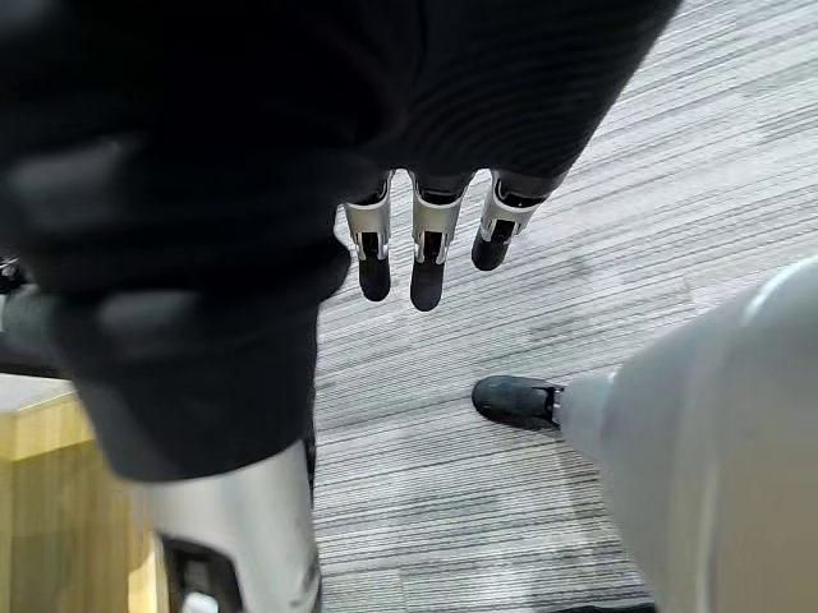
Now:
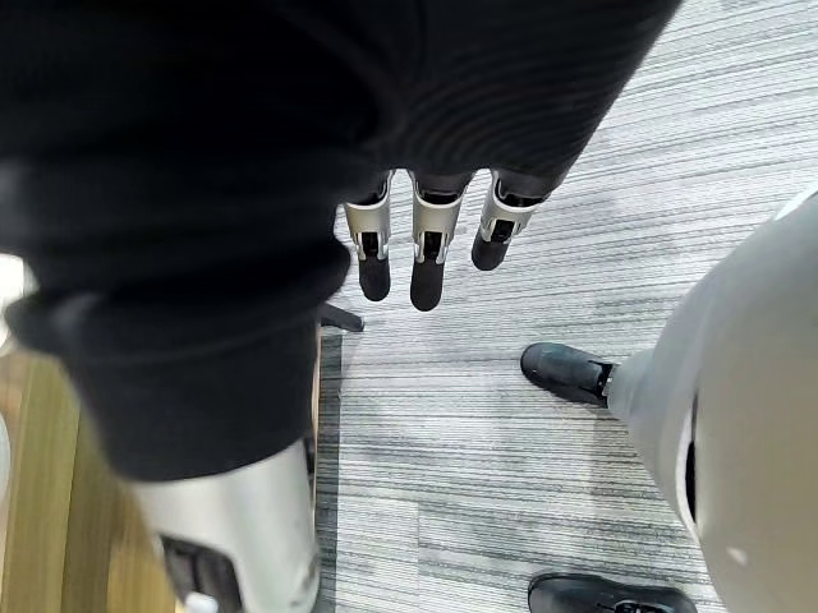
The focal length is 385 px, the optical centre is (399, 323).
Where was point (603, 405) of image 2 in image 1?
[557, 428]
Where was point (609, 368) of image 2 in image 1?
[552, 391]
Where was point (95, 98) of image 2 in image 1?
on the gripper
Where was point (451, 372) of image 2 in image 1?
[409, 421]
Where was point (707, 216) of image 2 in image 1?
[608, 235]
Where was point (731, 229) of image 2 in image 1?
[631, 243]
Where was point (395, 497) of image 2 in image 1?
[375, 567]
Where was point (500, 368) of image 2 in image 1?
[455, 408]
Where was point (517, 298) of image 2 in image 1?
[457, 337]
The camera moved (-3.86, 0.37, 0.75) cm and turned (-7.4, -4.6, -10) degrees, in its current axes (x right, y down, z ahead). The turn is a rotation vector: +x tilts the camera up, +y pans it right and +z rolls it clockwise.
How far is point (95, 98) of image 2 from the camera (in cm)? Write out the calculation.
Same point in image 1: it moves with the camera, so can't triangulate
Depth ~ 3.5 cm
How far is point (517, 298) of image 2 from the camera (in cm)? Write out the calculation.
Same point in image 1: (457, 337)
Lens distortion: small
Corrected for the turn = (457, 337) rotated by (7.4, 4.6, 10) degrees = (490, 300)
Disparity in x = 490 - 517 = -27 px
Pixels from centre = 490 - 399 = 91 px
Depth = (focal length * move right - pixels from centre * move ahead) / disparity = (385 * (-3.86) - 91 * 0.75) / (-27) = (-1486.1 - 68.25) / (-27) = -1554.35 / (-27) = 57.6 cm
